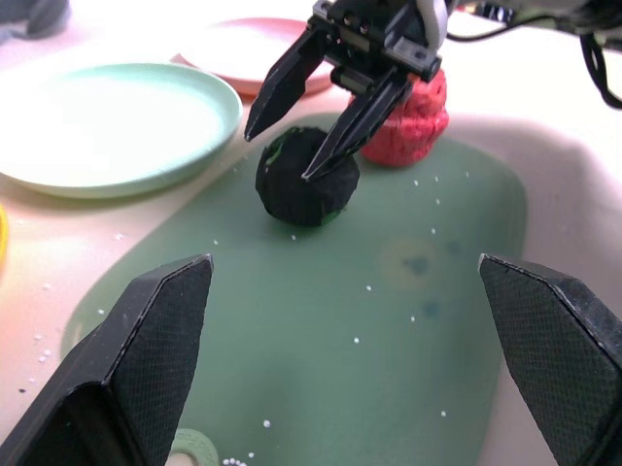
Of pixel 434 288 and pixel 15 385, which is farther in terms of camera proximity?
pixel 434 288

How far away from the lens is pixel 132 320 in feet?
0.213

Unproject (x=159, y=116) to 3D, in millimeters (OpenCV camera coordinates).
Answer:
(-131, -102, 332)

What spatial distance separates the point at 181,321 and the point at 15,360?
154 millimetres

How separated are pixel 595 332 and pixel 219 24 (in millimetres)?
503

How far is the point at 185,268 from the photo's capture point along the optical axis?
0.276 feet

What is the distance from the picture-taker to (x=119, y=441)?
2.37 inches

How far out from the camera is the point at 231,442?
0.154 m

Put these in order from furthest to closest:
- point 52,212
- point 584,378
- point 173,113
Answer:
point 173,113 → point 52,212 → point 584,378

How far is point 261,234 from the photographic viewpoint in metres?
0.241

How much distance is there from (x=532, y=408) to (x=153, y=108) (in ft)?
1.164

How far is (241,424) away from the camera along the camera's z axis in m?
0.159

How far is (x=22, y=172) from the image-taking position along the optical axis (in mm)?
261

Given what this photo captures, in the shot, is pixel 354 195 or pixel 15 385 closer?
pixel 15 385

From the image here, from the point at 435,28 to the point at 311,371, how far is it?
0.197m

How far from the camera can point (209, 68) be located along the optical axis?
1.306 ft

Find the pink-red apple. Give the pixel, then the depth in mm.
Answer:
(406, 131), 262 mm

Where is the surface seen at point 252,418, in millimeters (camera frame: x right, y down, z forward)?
(-25, 78, 161)
